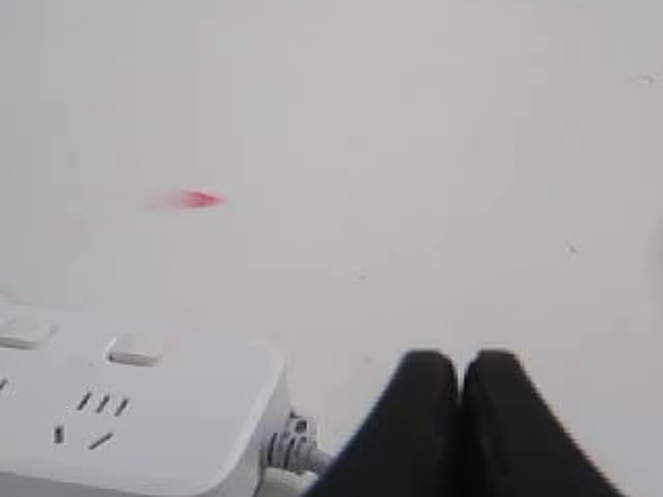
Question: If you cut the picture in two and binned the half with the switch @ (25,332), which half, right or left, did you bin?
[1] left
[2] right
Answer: [1] left

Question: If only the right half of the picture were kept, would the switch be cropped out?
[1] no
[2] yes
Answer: [2] yes

